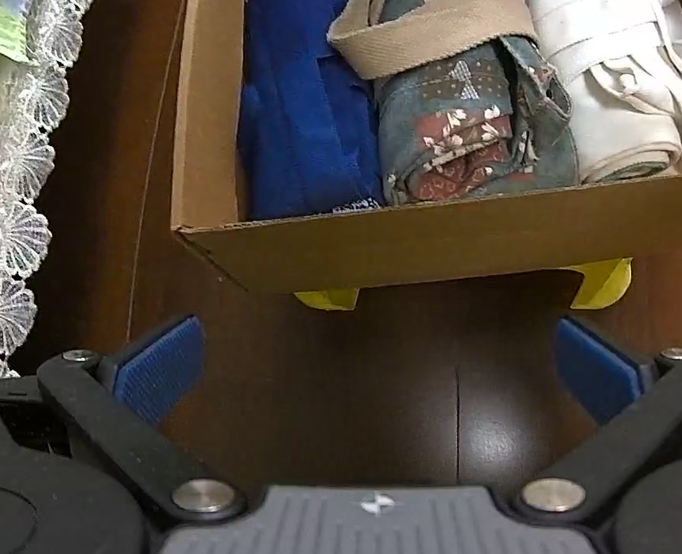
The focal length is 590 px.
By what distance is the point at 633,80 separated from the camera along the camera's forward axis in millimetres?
265

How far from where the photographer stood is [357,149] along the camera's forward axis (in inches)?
11.21

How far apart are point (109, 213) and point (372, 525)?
1.671 ft

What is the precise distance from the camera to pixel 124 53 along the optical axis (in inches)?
21.76

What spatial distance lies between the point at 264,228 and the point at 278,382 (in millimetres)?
282

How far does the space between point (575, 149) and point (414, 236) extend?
115 mm

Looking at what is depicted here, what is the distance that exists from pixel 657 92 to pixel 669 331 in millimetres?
261

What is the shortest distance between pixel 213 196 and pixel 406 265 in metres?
0.093

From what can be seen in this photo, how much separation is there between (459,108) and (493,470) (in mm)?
299

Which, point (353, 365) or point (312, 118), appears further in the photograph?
point (353, 365)

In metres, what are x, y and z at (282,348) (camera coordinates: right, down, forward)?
(-0.047, 0.059, 0.482)

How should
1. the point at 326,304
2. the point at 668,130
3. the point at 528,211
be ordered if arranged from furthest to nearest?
1. the point at 326,304
2. the point at 668,130
3. the point at 528,211

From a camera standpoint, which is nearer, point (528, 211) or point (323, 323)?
point (528, 211)

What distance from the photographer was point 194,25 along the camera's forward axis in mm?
230

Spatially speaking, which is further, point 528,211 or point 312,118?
point 312,118

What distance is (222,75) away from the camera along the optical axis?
254mm

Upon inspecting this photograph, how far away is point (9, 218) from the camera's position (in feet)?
1.097

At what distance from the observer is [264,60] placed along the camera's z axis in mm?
303

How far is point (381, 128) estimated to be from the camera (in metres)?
0.292

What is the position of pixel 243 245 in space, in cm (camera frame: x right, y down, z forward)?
(-3.8, -1.2, 22.8)

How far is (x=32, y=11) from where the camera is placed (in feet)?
1.113

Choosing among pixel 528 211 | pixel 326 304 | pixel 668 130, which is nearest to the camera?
pixel 528 211

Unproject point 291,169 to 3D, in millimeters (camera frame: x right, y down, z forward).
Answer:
(-24, -52, 286)
